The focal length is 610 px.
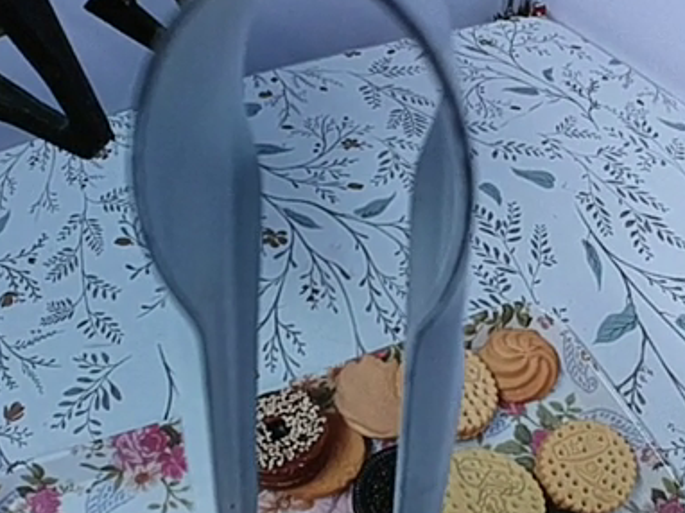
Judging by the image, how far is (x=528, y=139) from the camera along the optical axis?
436mm

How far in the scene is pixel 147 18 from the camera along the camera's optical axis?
278mm

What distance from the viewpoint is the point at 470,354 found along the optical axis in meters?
0.282

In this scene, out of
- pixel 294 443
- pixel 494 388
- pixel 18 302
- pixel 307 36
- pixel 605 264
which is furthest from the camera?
pixel 307 36

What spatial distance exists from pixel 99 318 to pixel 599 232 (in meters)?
0.304

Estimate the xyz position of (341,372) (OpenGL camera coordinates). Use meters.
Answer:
(0.000, -0.051, -0.269)

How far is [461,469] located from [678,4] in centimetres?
47.6

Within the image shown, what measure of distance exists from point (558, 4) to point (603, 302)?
17.01 inches

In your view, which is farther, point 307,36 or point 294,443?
point 307,36

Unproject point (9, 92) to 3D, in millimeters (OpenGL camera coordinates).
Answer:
(-120, 60, -194)

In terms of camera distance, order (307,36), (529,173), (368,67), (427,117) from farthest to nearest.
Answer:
(307,36), (368,67), (427,117), (529,173)

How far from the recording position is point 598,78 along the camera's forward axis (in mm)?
510

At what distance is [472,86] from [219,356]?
1.523 feet

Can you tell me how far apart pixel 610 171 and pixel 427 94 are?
0.158m

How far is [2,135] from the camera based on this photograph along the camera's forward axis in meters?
0.493

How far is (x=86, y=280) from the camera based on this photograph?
1.103ft

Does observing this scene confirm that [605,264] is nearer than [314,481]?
No

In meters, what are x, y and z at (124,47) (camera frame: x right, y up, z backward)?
(-0.192, 0.186, -0.498)

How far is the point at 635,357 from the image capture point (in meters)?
0.299

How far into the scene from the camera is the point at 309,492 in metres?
0.239

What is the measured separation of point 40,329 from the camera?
1.015ft

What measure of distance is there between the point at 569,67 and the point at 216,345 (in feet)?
1.762

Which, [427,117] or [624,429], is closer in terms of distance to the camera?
[624,429]
